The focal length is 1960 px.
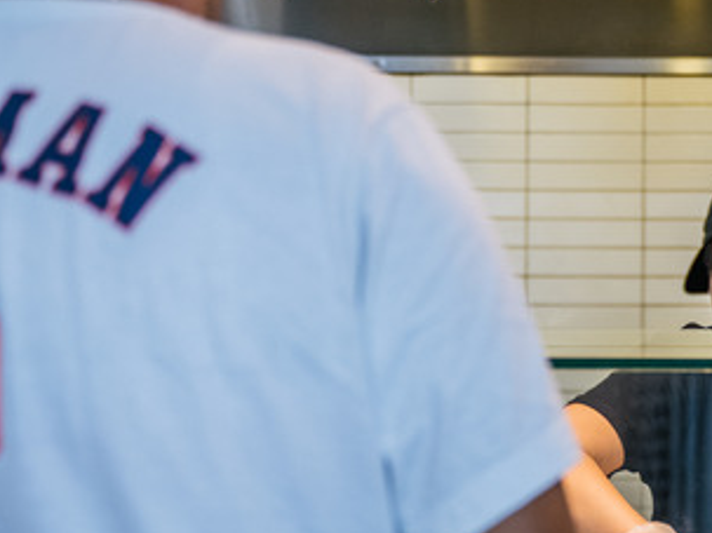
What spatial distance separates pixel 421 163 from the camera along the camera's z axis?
986 mm

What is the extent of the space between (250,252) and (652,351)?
86 cm

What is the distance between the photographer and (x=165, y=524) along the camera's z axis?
0.96 meters

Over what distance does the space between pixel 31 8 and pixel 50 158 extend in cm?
9

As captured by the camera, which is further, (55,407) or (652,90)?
(652,90)

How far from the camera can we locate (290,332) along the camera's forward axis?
97 centimetres

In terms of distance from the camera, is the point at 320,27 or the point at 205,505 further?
the point at 320,27

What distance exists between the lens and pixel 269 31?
14.0 ft

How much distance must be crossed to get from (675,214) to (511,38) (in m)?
0.58

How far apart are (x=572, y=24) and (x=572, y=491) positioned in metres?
2.49

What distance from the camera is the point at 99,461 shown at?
0.97m

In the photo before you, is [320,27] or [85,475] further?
[320,27]

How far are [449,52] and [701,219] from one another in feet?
2.30

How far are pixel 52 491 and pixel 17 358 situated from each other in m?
0.07

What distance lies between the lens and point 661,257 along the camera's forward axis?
4528 mm

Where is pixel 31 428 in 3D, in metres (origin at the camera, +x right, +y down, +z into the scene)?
(-0.16, 0.08, 0.97)

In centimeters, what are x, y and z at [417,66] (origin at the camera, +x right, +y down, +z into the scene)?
(14, -46, 455)

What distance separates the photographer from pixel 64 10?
1.03m

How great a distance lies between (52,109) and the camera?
0.99 m

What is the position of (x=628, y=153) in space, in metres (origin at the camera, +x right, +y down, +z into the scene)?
(0.64, -0.26, 4.55)

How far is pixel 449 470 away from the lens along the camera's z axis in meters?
0.97
